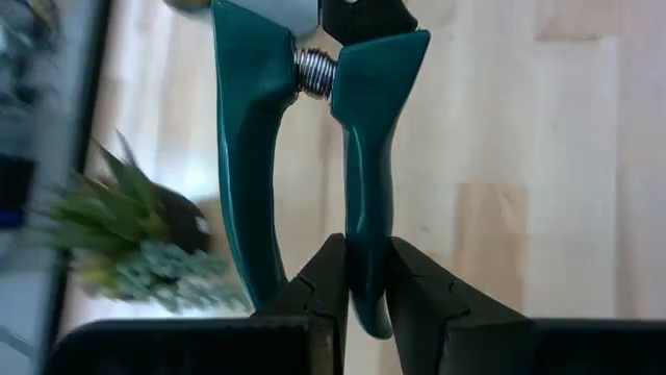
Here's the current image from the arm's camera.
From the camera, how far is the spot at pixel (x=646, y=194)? 7.7 inches, roughly.
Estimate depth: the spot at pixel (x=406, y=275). The depth is 3.1 inches.
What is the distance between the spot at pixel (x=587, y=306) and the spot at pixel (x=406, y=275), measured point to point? That's roughly 7.4 inches.
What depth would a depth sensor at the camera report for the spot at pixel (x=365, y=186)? The depth is 3.6 inches.
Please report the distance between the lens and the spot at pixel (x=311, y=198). About 11.6 inches.
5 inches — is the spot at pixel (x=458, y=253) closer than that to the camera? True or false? false
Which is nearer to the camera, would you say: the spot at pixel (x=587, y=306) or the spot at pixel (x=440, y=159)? The spot at pixel (x=587, y=306) is in front.
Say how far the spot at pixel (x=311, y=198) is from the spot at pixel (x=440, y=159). Looks like 4.4 inches.
